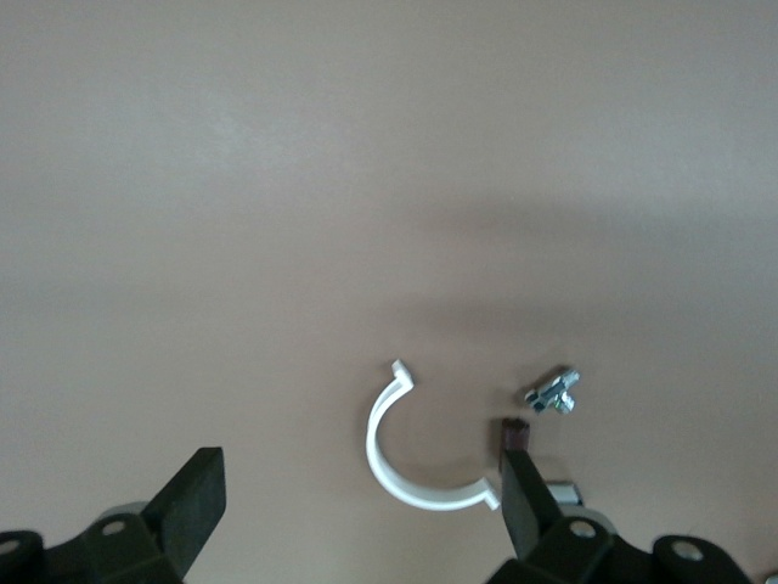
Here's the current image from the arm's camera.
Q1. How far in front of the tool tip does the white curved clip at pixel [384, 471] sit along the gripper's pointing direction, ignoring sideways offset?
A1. 0.339 m

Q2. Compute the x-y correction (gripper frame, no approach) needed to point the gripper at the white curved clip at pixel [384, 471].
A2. right 0.001 m, then down 0.159 m

